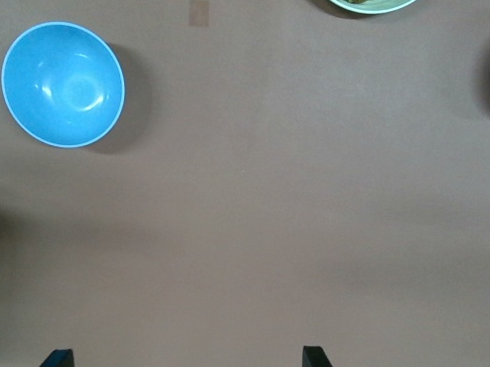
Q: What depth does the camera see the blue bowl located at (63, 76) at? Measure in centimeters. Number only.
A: 46.1
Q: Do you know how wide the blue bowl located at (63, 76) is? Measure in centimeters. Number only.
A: 13.5
